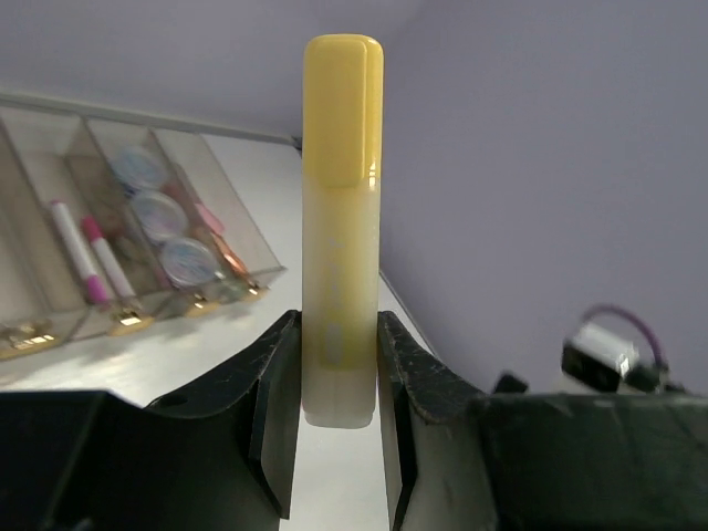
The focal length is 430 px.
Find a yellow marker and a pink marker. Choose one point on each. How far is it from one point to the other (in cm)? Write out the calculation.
Yellow marker: at (343, 87), depth ~ 12.1 cm
Pink marker: at (77, 248), depth ~ 41.8 cm
Difference in the image plane ~ 27.0 cm
Depth difference = 41.8 - 12.1 = 29.7 cm
Total distance = sqrt(difference in the image plane**2 + depth difference**2) = sqrt(27.0**2 + 29.7**2) = 40.1 cm
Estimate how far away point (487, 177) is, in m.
0.78
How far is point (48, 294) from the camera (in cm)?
38.1
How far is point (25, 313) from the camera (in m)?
0.36
